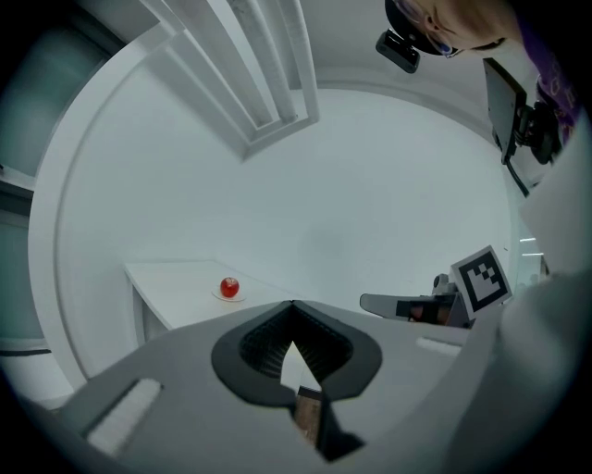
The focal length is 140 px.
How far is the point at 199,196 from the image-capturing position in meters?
0.711

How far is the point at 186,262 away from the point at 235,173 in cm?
70.8

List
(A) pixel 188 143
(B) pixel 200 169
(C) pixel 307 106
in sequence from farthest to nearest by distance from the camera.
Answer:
(C) pixel 307 106 → (B) pixel 200 169 → (A) pixel 188 143

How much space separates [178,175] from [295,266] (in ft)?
2.640

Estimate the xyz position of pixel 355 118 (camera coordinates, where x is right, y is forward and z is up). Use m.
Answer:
(0.458, 0.837, 0.894)

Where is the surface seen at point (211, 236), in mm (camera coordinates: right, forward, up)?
(-583, 879, -7)

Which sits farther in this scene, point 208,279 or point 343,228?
point 343,228

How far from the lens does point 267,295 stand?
0.676 metres

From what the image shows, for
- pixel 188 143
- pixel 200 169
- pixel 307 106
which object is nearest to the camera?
pixel 188 143

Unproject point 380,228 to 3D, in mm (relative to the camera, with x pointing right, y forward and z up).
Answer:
(487, 729, 42)

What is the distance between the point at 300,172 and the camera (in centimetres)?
87.3

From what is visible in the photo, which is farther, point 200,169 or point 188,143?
point 200,169

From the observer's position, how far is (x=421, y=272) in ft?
2.119

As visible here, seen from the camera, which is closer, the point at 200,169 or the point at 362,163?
the point at 200,169

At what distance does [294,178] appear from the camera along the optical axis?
87.6 cm

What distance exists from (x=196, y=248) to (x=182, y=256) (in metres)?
0.107

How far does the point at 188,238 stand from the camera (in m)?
0.696

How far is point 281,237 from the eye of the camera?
33.33 inches

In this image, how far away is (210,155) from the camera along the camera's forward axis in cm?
69.5

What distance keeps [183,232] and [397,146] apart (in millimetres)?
1469

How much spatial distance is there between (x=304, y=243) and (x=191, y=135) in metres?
0.871

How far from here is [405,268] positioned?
673 millimetres

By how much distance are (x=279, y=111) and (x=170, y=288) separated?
4.221 feet
